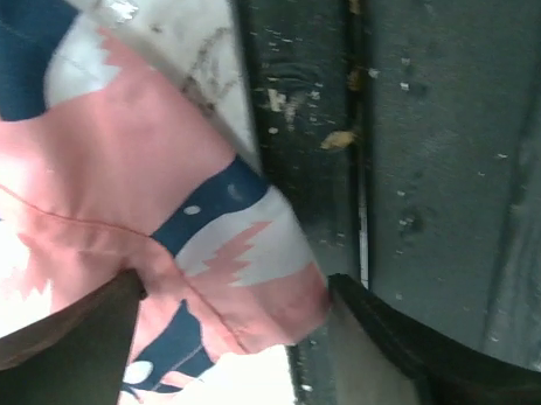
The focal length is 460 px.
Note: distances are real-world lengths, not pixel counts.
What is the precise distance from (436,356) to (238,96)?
7.5cm

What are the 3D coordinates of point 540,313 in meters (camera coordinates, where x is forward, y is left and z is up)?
(0.155, -0.092, -0.038)

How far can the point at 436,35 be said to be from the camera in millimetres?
109

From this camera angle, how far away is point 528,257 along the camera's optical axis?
5.64 inches

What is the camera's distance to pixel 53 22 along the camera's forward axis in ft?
0.330

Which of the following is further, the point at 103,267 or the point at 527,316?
the point at 527,316

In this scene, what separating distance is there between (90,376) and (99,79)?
6.8 cm

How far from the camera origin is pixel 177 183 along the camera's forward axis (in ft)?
0.391

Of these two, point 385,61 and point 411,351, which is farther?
point 385,61

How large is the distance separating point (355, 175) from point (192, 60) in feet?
0.180

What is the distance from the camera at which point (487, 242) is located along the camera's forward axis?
14.0cm

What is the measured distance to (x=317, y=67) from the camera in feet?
0.375

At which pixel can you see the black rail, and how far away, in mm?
[438,117], 120 mm

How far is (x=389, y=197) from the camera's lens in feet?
0.434

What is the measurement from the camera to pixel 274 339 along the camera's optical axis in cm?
14.2

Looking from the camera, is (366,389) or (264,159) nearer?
(366,389)

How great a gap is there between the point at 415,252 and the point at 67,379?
10.4 centimetres

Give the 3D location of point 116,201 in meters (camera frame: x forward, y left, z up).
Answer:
(0.120, 0.041, 0.000)
